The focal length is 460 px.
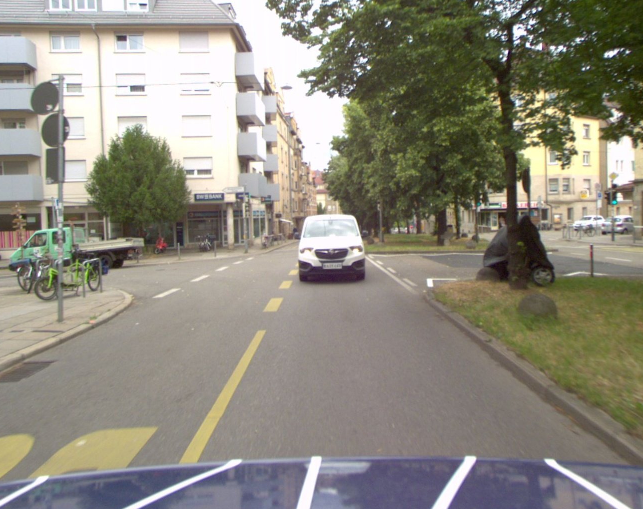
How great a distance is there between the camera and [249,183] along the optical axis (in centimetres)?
3251

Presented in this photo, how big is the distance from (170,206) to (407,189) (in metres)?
13.7

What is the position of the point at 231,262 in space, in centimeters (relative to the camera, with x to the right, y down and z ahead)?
(-452, 33, 2276)

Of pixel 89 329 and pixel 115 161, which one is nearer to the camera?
pixel 89 329

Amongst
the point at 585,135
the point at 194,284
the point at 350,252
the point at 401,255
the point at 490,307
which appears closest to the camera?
the point at 490,307

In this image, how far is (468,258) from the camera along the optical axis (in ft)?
59.7

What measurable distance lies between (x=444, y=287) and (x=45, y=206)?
29.3m

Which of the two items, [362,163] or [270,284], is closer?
[270,284]

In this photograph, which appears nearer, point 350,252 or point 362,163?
point 350,252

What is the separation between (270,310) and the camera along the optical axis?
8881 mm

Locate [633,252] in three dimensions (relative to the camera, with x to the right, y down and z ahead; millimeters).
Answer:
(13516, -109, 19938)

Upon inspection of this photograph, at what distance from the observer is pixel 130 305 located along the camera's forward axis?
10.4m

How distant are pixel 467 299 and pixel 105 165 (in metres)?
23.9

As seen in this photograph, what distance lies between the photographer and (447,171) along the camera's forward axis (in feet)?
75.2

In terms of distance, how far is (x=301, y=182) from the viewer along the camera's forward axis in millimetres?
69300

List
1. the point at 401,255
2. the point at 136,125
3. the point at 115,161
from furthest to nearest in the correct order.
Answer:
the point at 136,125, the point at 115,161, the point at 401,255

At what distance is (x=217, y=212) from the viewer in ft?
117

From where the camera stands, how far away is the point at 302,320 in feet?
26.1

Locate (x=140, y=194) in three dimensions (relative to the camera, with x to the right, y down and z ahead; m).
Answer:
(-10.22, -3.41, 25.40)

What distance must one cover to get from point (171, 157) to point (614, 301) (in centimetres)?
2682

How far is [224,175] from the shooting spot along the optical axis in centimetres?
3103

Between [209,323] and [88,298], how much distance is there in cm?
522

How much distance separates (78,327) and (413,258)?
14.3m
